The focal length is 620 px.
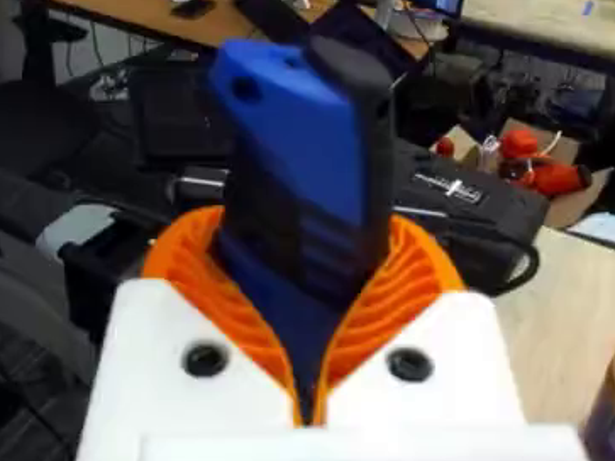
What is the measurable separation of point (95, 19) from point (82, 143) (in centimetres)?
32.2

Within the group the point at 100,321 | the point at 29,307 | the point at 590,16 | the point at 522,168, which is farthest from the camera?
the point at 590,16

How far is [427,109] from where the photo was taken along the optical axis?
9.025ft

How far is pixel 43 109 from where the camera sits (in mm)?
1694

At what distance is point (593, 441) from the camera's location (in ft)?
1.78

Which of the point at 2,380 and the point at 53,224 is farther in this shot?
the point at 2,380

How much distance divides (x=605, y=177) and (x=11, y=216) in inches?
40.42

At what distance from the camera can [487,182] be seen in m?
0.81

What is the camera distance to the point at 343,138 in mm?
158

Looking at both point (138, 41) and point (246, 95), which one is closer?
point (246, 95)

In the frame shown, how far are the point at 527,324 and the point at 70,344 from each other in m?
0.49

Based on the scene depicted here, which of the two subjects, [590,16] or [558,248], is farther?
[590,16]

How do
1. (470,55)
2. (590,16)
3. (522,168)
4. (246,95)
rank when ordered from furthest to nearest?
(470,55) > (590,16) > (522,168) > (246,95)

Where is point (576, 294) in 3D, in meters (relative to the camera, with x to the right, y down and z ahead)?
(0.323, 0.076, 0.761)

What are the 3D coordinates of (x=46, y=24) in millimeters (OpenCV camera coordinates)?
(-724, -572, 1669)

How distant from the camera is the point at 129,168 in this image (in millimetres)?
2271

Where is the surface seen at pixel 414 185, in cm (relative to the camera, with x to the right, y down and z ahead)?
(13.1, -5.6, 76.6)

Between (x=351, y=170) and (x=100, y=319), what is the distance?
26.1cm

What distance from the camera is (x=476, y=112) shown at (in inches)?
109.76

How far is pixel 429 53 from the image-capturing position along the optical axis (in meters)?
1.69

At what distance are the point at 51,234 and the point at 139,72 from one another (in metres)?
0.75

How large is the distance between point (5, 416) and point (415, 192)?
3.588ft

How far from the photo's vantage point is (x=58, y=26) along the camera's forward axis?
168.4cm
